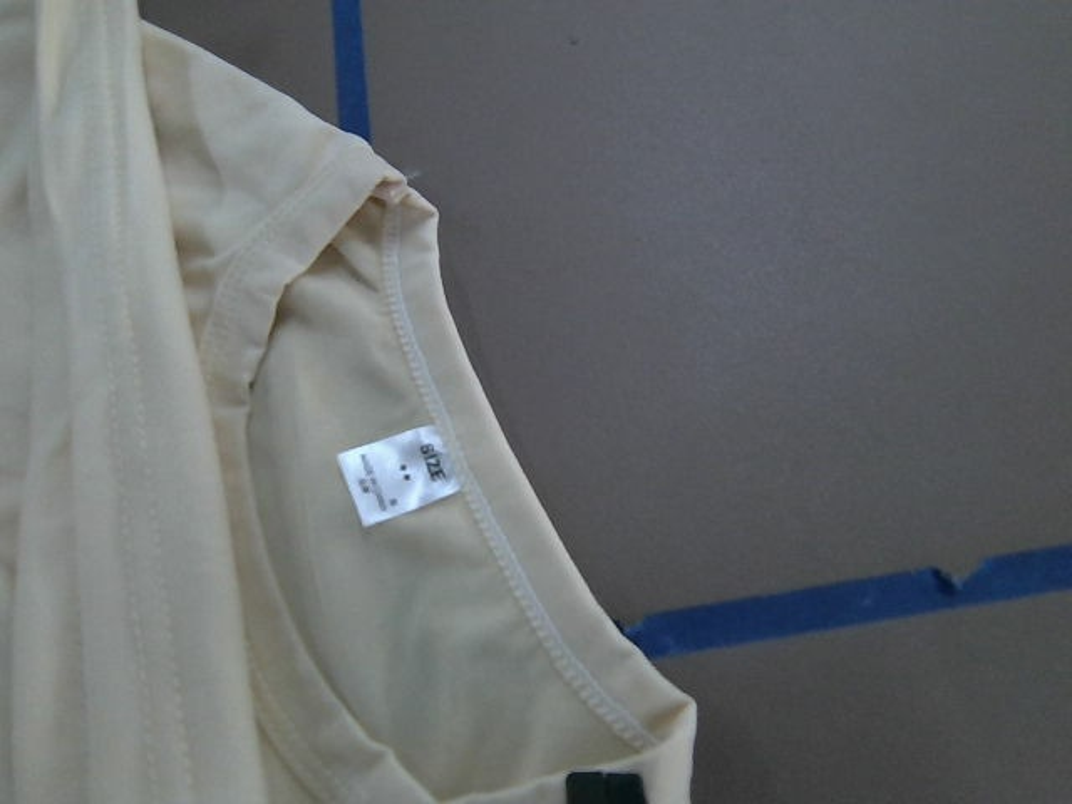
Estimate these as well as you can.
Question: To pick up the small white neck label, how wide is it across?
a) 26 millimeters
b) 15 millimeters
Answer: a

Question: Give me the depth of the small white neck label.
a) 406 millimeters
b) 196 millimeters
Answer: b

